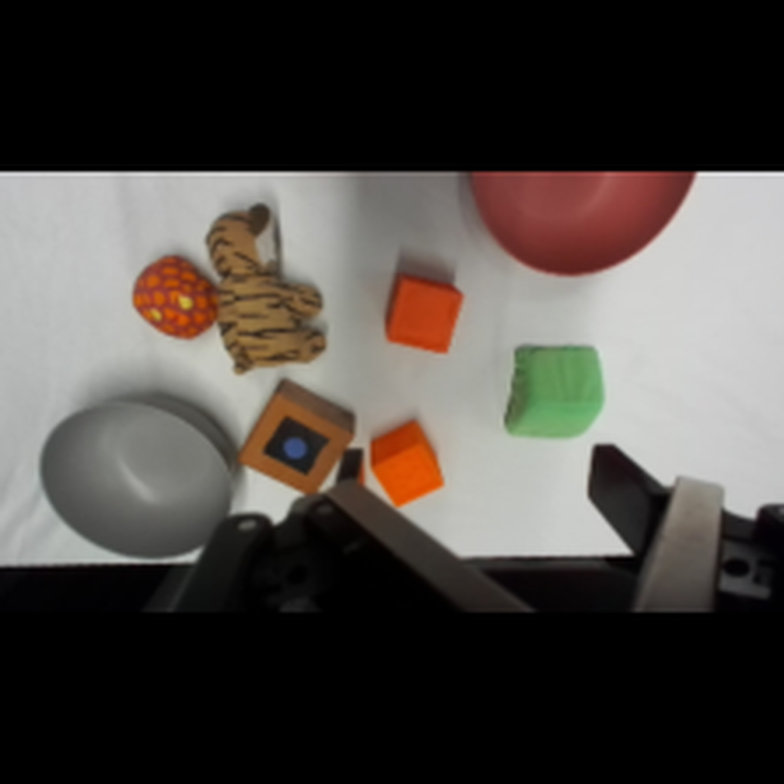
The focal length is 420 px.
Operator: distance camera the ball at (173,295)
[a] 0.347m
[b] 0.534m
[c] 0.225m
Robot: a
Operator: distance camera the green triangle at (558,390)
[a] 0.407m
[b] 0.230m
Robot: a
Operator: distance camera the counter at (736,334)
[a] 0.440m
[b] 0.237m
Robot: a
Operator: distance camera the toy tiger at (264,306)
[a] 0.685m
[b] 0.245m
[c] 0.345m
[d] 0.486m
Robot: c
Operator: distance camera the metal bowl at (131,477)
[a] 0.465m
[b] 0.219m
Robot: a
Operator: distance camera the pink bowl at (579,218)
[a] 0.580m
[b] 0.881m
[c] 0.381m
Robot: c
